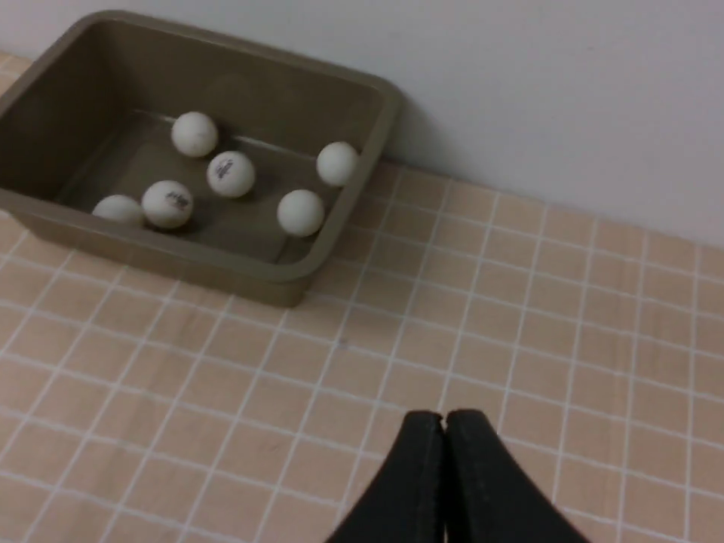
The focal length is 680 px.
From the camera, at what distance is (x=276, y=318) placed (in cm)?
56.4

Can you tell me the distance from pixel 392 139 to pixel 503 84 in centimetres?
13.1

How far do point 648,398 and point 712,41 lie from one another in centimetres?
26.8

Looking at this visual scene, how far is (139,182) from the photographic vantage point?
0.65 meters

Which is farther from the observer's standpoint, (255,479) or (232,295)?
(232,295)

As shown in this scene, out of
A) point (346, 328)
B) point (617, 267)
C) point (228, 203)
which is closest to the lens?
point (346, 328)

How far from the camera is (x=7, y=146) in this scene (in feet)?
1.92

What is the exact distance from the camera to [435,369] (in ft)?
1.76

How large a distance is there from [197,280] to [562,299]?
304mm

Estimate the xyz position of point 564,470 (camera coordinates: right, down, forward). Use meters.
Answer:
(0.146, 0.144, 0.484)

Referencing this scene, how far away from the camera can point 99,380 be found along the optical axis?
0.53 metres

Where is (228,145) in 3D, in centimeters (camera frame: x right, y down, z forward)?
(-12.8, -12.1, 67.8)

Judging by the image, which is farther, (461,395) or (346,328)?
(346,328)

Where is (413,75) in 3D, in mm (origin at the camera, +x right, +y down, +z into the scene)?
(44, -168, 588)

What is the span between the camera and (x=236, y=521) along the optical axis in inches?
18.33

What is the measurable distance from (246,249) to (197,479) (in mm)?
202

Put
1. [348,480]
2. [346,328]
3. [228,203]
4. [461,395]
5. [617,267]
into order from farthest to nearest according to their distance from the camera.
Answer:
[228,203] → [617,267] → [346,328] → [461,395] → [348,480]

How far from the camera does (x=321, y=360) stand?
21.27 inches

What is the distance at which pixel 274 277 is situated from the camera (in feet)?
1.57

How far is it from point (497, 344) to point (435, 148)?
0.20m

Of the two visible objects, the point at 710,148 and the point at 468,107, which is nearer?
the point at 710,148

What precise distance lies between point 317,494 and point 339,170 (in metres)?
0.28

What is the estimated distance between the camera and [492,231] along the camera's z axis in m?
0.62
